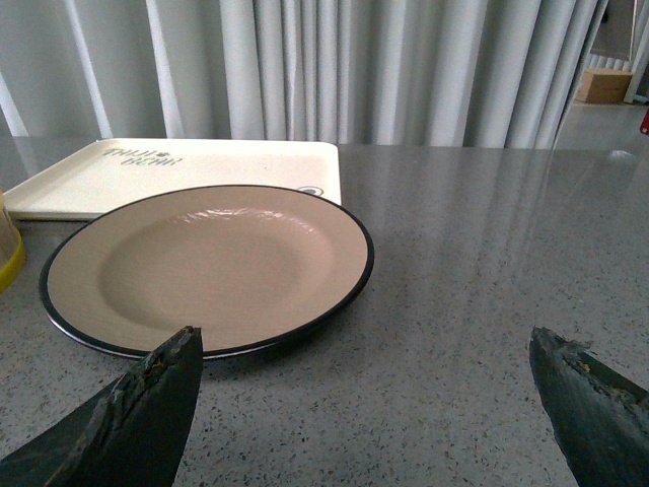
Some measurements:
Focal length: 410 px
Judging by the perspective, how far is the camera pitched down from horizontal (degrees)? 30°
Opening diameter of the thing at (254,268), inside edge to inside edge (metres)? 0.201 m
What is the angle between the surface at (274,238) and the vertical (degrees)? 64°
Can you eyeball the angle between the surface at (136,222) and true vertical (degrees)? 58°
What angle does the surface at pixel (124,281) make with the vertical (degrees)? 53°
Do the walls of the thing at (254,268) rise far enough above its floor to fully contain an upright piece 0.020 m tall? Yes
